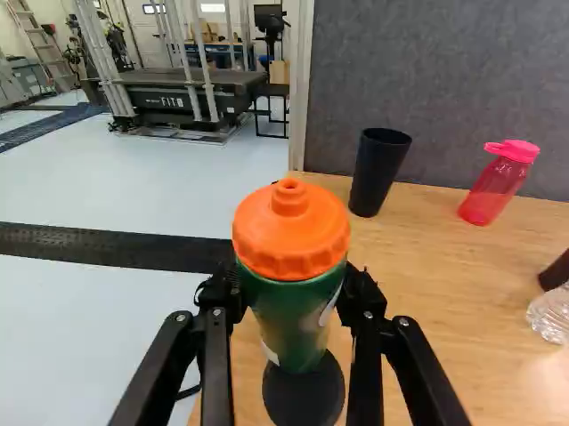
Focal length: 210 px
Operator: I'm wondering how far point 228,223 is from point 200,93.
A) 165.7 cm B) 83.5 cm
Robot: A) 165.7 cm
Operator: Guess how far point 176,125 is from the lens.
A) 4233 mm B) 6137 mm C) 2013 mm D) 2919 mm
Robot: D) 2919 mm
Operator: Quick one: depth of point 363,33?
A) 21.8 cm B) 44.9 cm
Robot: B) 44.9 cm
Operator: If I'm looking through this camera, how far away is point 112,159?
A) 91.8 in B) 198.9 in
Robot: A) 91.8 in
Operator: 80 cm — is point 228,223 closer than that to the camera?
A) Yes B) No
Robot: B) No
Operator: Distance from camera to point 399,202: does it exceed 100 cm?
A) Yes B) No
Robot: B) No
